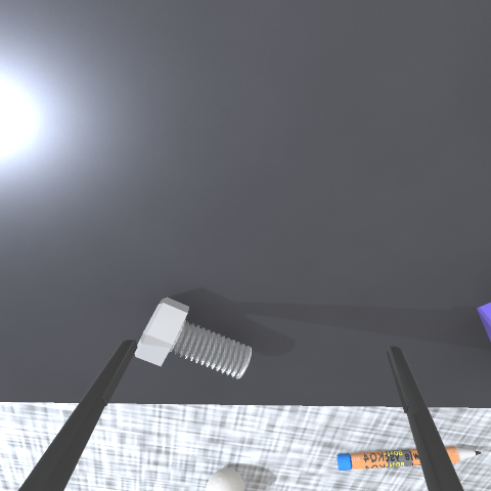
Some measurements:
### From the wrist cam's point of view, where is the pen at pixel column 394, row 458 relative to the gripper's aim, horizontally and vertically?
Right 7.4 centimeters, down 11.3 centimeters

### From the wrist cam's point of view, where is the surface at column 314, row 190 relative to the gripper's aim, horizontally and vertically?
Right 2.0 centimeters, up 5.4 centimeters

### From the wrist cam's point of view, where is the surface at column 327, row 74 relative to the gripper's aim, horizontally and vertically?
Right 2.4 centimeters, up 9.5 centimeters

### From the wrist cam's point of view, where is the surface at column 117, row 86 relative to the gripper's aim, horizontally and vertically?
Left 4.9 centimeters, up 9.1 centimeters

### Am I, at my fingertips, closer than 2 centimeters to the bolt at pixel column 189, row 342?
No

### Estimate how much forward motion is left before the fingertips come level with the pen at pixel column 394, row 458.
Roughly 1.6 centimeters

